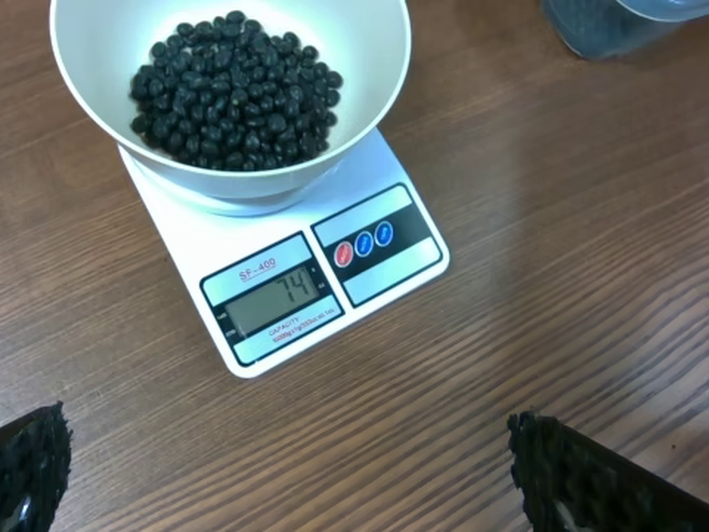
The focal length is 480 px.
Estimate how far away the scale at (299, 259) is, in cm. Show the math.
True size ≈ 14.9 cm
Opposite edges: (178, 268), (393, 155)
Size in the image = √((393 − 178)² + (268 − 155)²) = 243 px
Distance = focal length × true size / size in the image = 480 × 14.9 / 243 = 29.4 cm
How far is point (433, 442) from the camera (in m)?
0.28
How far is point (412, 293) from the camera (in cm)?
30.5
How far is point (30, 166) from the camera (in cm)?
29.9
